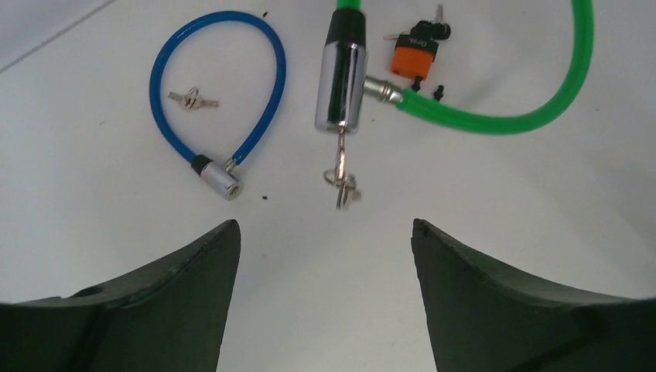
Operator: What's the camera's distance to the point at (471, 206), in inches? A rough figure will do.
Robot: 13 in
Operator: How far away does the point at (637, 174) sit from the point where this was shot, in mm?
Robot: 315 mm
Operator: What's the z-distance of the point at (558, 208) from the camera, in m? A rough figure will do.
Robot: 0.31 m
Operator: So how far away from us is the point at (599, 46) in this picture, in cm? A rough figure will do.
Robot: 36 cm
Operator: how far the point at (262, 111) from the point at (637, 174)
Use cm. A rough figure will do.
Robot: 39 cm
